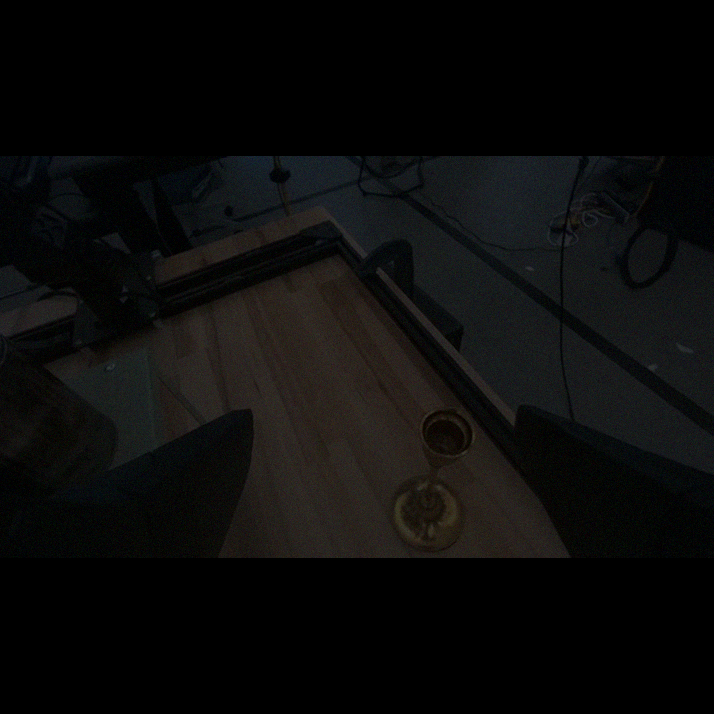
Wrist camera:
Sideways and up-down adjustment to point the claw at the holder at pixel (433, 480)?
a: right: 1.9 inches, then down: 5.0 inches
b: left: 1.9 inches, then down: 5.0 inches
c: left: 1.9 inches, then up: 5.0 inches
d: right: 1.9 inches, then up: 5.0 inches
a

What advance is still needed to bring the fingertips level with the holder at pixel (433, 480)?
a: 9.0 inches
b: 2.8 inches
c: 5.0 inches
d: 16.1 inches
c

